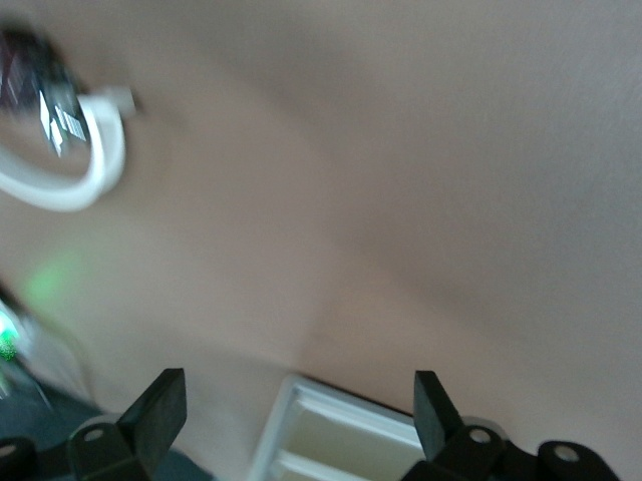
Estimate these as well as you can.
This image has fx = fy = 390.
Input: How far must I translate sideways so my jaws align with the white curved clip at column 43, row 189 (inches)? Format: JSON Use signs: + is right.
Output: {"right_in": -9.3}
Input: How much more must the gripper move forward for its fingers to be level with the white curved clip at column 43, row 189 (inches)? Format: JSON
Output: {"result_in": 7.2}
